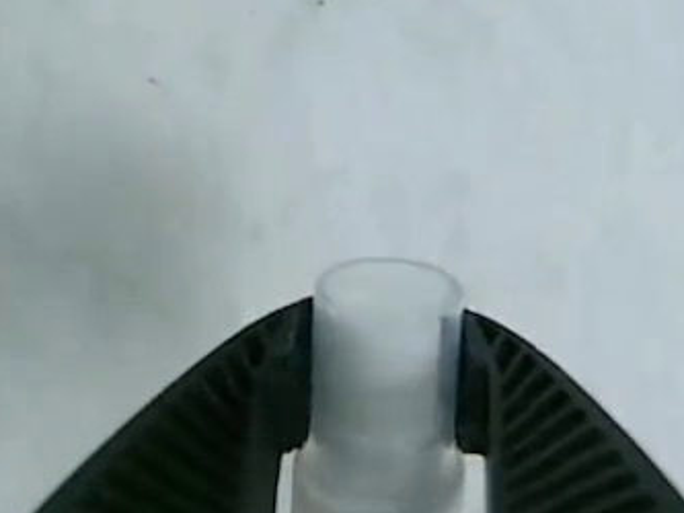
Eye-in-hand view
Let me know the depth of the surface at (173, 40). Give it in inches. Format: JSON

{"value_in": 6.7}

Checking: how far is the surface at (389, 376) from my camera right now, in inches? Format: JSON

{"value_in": 5.0}

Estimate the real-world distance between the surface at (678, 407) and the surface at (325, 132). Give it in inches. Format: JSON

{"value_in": 3.6}

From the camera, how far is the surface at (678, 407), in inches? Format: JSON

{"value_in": 7.4}

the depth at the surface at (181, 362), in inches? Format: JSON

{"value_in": 6.9}

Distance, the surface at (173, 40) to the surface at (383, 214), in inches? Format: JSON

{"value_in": 2.0}

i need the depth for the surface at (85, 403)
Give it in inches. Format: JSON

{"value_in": 6.9}

